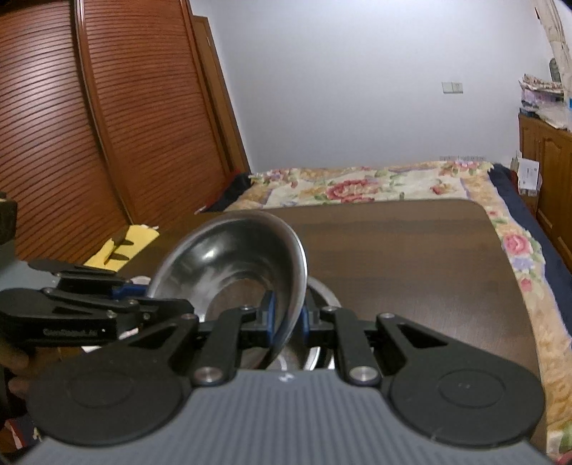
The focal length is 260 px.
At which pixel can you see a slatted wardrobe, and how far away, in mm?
[89, 125], 735 mm

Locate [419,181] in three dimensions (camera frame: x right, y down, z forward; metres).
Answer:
(0.614, -0.251, 1.111)

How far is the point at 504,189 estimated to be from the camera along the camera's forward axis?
84.6 centimetres

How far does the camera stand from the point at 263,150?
93.25 inches

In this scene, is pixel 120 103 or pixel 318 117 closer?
pixel 120 103

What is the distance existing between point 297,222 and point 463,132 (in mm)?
1894

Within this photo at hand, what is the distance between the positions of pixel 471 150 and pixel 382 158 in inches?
29.75

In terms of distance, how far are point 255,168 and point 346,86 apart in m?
1.169

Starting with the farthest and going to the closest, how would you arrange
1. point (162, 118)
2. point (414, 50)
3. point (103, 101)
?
point (414, 50) > point (162, 118) > point (103, 101)

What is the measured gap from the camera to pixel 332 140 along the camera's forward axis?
2.065 m

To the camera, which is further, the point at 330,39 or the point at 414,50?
the point at 330,39

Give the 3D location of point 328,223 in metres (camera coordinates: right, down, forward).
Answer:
(0.064, -0.019, 0.423)

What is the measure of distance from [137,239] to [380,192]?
99.5 cm

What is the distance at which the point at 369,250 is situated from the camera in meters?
0.331

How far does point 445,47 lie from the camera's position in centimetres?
129.8

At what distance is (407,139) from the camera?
5.947ft

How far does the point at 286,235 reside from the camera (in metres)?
0.149

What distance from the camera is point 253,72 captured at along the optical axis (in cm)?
198.6
